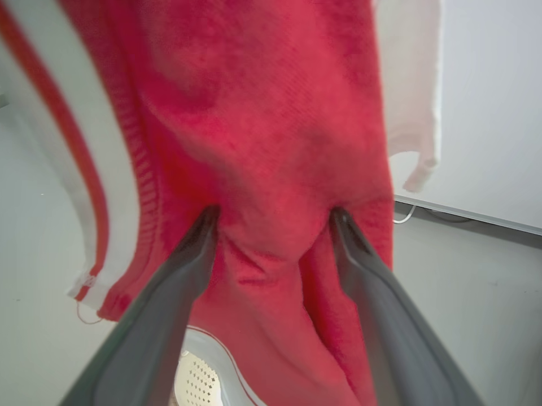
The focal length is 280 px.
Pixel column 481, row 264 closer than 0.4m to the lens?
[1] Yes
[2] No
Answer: 2
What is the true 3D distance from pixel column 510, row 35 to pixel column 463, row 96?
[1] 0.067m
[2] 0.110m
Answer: 2
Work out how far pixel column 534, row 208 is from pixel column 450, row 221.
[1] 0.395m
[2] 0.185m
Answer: 2
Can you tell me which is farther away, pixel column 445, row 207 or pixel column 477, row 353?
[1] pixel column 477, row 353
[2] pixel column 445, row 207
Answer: 2
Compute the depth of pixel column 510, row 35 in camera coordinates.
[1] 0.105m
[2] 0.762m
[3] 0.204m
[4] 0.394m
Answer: 4
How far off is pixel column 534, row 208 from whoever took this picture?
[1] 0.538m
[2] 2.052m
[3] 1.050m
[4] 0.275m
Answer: 1
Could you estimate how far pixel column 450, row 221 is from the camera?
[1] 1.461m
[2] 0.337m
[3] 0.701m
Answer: 3
